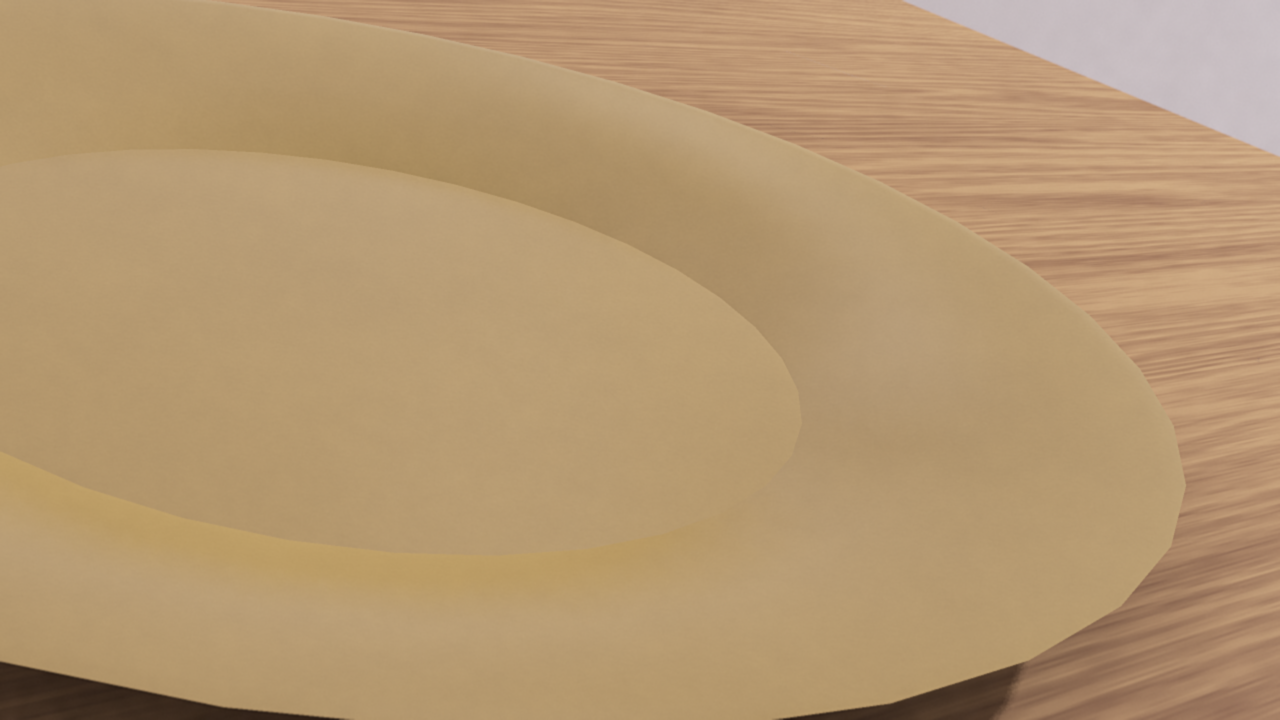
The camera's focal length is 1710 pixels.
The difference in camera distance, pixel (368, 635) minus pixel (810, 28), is -36.1 cm.
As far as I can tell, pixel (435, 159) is 29.6 cm from the camera.
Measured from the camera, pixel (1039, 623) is 16.8 cm away.
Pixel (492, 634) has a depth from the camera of 15.3 cm.
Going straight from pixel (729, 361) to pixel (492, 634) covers 10.0 cm.
